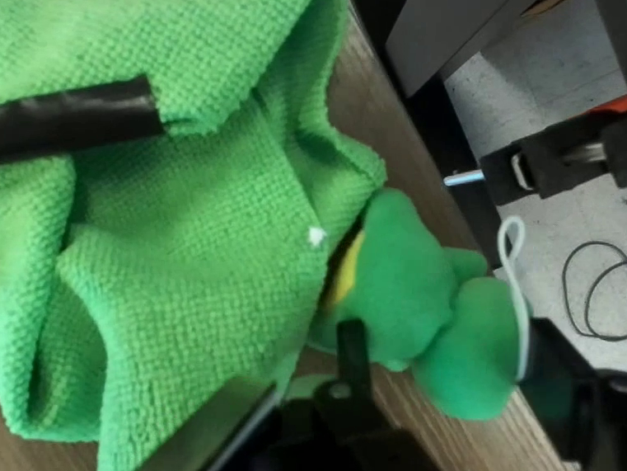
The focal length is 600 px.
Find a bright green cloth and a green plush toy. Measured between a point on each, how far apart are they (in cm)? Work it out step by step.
Bright green cloth: at (115, 265), depth ≈ 16.6 cm
Green plush toy: at (416, 287), depth ≈ 17.3 cm
Offset across the image ≈ 8.4 cm
Depth offset = 17.3 − 16.6 = 0.7 cm
Total distance = √(offset across the image² + depth offset²) = √(8.4² + 0.7²) = 8.4 cm
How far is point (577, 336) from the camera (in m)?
0.95
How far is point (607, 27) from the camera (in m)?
0.20
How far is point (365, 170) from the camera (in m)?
0.18
